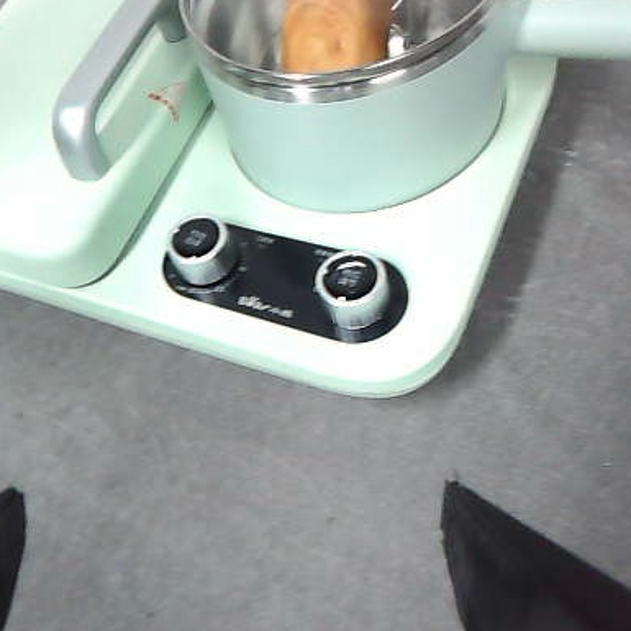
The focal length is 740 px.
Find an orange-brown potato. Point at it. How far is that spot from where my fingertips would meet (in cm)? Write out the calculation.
Where the fingertips would meet: at (238, 511), depth ~ 12.3 cm
Orange-brown potato: at (338, 7), depth ~ 34.6 cm
Forward = object depth - fingertip depth = 34.6 - 12.3 = 22.3 cm
Right of the fingertips ~ 4.8 cm
Down from the fingertips ~ -18.2 cm
Straight-line distance = sqrt(forward**2 + right**2 + down**2) = sqrt(22.3**2 + 4.8**2 + (-18.2)**2) = 29.2 cm
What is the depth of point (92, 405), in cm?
43.8
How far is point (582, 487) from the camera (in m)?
0.35
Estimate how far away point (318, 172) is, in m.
0.37
